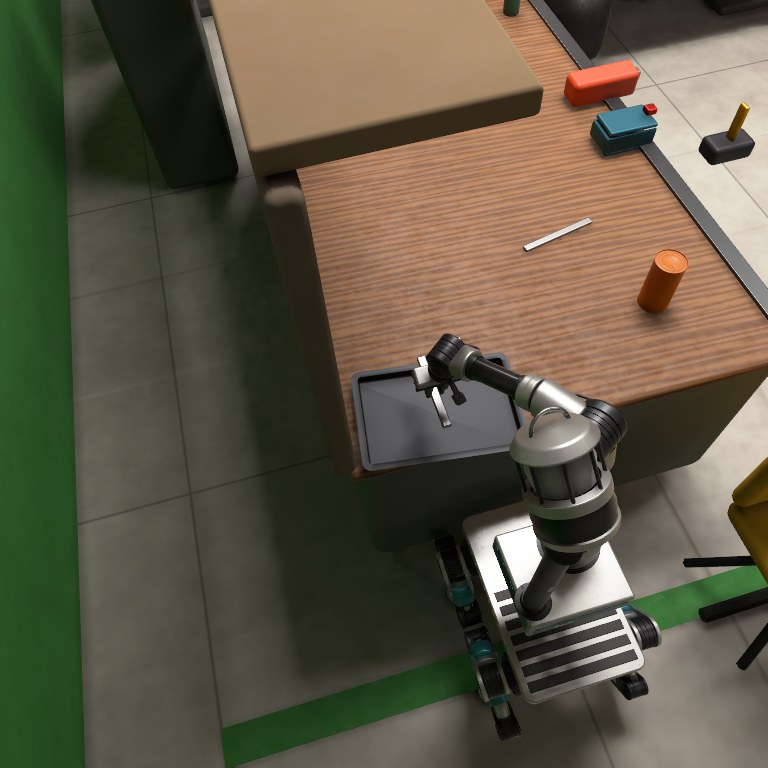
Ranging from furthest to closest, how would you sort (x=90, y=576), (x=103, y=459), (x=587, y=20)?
(x=587, y=20)
(x=103, y=459)
(x=90, y=576)

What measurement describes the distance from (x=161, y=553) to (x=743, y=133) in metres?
2.600

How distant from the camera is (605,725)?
2.175 metres

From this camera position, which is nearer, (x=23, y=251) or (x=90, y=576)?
(x=90, y=576)

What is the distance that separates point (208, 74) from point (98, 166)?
1.033 m

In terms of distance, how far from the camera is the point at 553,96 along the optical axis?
2.555 meters

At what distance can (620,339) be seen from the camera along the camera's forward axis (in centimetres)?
194.2

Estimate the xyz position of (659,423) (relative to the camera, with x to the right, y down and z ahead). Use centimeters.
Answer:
(86.2, 12.4, 207.7)

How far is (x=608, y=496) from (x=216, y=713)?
177.4cm

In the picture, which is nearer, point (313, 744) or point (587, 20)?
point (313, 744)

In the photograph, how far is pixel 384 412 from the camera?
1.845 metres

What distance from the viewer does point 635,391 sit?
1848 millimetres

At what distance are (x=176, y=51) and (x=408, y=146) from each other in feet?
4.408

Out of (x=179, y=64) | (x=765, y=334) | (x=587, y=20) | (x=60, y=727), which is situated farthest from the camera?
(x=587, y=20)

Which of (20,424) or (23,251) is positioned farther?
(23,251)

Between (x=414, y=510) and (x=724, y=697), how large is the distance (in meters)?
1.216

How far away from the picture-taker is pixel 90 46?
4431mm

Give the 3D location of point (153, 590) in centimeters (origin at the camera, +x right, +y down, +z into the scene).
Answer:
(-86.1, 77.1, 247.9)

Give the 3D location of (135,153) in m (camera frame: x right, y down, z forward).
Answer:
(-1.431, -1.328, 3.823)

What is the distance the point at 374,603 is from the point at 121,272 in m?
2.085

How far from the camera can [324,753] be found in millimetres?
2170

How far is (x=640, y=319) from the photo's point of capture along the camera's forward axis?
1977 millimetres

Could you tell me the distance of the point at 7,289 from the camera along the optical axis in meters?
2.556
